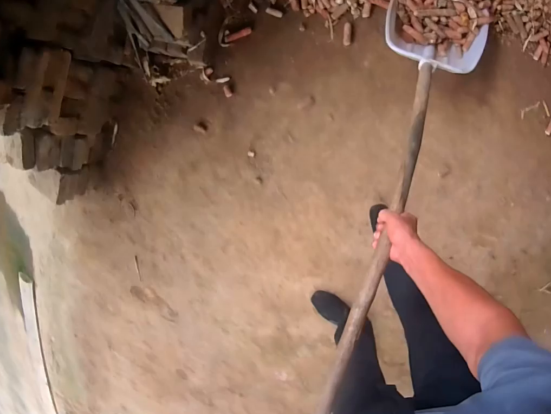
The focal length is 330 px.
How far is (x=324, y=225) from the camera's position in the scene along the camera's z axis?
3.916ft

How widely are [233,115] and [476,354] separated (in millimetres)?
1109

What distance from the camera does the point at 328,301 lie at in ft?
4.10

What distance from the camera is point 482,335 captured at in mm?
355

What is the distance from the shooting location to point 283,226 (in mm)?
1229

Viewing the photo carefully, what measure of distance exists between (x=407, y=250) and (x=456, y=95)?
0.84 metres

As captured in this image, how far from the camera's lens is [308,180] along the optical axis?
3.903ft

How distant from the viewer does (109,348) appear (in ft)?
5.04

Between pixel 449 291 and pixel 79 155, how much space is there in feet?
4.10

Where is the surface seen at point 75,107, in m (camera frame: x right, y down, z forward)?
(-0.739, -0.324, 0.997)

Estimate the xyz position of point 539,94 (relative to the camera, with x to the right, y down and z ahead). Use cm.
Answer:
(105.3, -45.8, 98.4)

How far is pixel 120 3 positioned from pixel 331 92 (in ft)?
2.72

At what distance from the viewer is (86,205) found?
1.31m

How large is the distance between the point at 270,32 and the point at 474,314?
3.795 feet

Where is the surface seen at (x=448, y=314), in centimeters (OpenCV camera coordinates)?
(24.5, 16.5, 42.5)

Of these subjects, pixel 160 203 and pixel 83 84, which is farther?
pixel 160 203

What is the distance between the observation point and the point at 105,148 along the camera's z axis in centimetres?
125.2

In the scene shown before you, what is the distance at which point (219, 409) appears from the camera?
5.062 feet

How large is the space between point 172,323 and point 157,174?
0.67 metres

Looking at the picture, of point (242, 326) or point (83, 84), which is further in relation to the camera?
point (242, 326)
